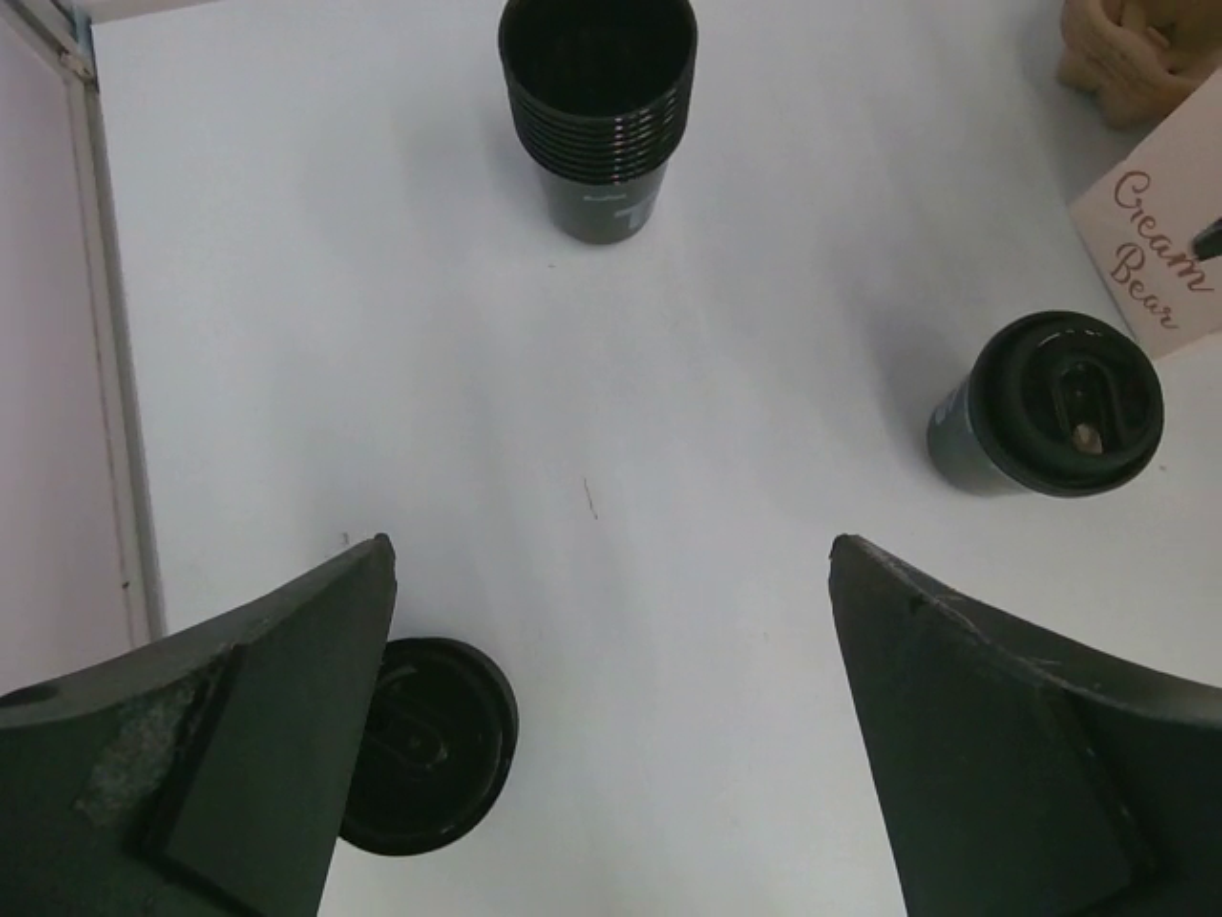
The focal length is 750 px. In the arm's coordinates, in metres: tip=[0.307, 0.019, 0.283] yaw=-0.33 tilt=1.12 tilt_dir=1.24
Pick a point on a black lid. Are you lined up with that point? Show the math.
Black lid: at (440, 740)
Where the gripper would land if it went straight down: (617, 613)
Error right in the image ≈ -0.080 m
Error up in the image ≈ -0.059 m
Image right, in the arm's axes = (cos(yaw), sin(yaw)) = (cos(-0.33), sin(-0.33)) = (0.946, -0.324)
Image up, in the arm's axes = (-sin(yaw), cos(yaw)) = (0.324, 0.946)
Move = error right · image right + error up · image up = -0.080 · (0.946, -0.324) + (-0.059) · (0.324, 0.946) = (-0.095, -0.030) m
Goal = tip + move = (0.307, 0.019) + (-0.095, -0.030) = (0.212, -0.011) m
Length of the move = √((-0.095)² + (-0.030)²) = 0.100 m
Lined up (within 0.02 m)? 0.100 ≥ 0.02, so no
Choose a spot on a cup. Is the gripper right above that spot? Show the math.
Cup: at (600, 71)
Where the gripper would land if it went straight down: (617, 613)
Error right in the image ≈ -0.007 m
Error up in the image ≈ 0.265 m
Image right, in the arm's axes = (cos(yaw), sin(yaw)) = (cos(-0.33), sin(-0.33)) = (0.946, -0.324)
Image up, in the arm's axes = (-sin(yaw), cos(yaw)) = (0.324, 0.946)
Move = error right · image right + error up · image up = -0.007 · (0.946, -0.324) + 0.265 · (0.324, 0.946) = (0.079, 0.253) m
Goal = tip + move = (0.307, 0.019) + (0.079, 0.253) = (0.386, 0.272) m
Length of the move = √(0.079² + 0.253²) = 0.265 m
Lined up (within 0.02 m)? 0.265 ≥ 0.02, so no
